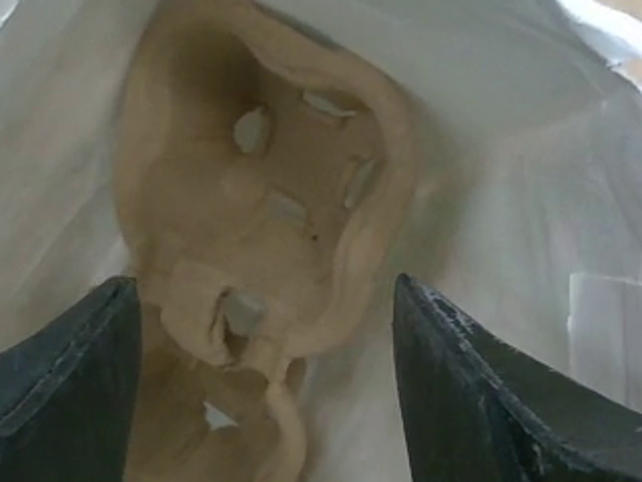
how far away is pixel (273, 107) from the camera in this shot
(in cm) 25.9 cm
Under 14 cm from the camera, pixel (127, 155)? no
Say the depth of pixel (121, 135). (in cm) 24.5 cm
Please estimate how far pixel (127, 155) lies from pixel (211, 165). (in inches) 1.1 in
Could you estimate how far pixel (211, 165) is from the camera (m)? 0.261 m
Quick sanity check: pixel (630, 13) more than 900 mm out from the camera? no
